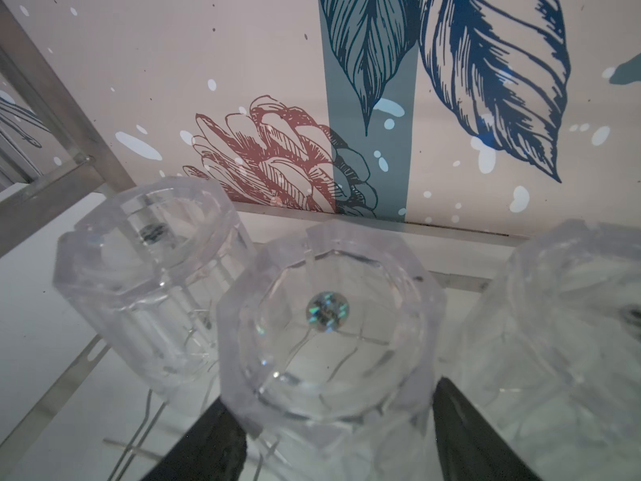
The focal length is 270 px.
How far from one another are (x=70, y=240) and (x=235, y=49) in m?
0.23

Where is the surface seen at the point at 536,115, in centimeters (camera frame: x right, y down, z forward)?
(18.6, -10.1, 21.5)

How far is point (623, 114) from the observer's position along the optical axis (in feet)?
0.64

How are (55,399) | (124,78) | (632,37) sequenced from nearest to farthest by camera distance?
1. (632,37)
2. (55,399)
3. (124,78)

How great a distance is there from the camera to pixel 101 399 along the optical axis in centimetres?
21.9

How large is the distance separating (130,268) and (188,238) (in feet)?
0.07

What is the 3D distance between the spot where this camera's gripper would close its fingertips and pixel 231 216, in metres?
0.08

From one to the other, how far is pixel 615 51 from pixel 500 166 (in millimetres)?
102

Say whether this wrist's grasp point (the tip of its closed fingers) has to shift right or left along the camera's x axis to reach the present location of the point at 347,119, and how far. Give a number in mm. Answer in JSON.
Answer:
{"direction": "right", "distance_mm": 22}

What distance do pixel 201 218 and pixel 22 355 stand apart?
0.26m

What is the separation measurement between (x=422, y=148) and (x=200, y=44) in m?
0.24

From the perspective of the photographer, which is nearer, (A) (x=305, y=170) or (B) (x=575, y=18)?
(B) (x=575, y=18)

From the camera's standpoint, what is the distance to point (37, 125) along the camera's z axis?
426 mm

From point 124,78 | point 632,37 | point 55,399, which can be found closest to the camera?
point 632,37

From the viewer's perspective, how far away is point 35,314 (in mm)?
284

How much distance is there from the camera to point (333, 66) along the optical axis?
0.806 feet

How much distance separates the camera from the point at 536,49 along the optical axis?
189 millimetres

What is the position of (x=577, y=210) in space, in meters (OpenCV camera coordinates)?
(0.258, -0.028, 0.248)

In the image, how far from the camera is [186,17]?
26.1 cm

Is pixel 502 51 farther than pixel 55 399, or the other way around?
pixel 55 399

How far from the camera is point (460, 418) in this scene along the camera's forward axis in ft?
0.23

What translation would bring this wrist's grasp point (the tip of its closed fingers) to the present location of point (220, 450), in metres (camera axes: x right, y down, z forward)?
(-0.034, 0.004, -0.019)

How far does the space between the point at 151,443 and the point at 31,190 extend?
0.16 m

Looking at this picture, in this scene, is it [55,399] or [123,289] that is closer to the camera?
[123,289]

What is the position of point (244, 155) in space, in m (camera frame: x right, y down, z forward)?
(-0.092, -0.099, 0.343)

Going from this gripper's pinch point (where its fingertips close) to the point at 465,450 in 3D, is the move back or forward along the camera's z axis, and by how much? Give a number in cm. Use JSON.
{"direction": "back", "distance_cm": 2.6}

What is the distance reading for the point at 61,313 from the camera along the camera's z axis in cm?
28.0
